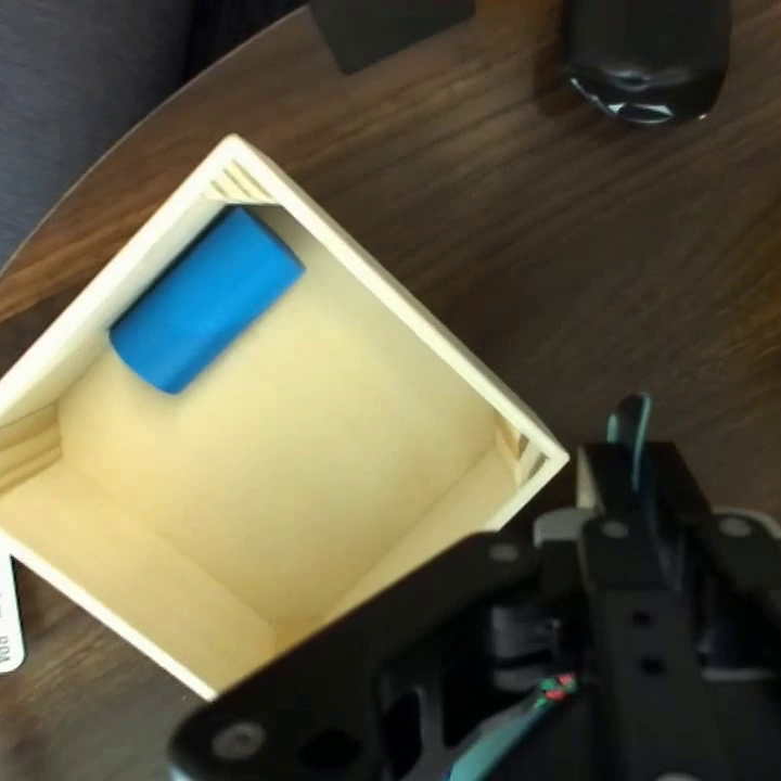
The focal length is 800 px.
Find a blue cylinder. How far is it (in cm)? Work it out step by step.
Location: (207, 297)
Edge pixels: (133, 372), (273, 232)
Size in the image = √((273 − 133)² + (372 − 232)²) = 198 px
True size ≈ 7.0 cm
Distance = focal length × true size ÷ size in the image = 800 × 7.0 ÷ 198 = 28.3 cm
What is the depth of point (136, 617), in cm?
26.3
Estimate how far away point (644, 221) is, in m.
0.30
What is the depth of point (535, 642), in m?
0.12
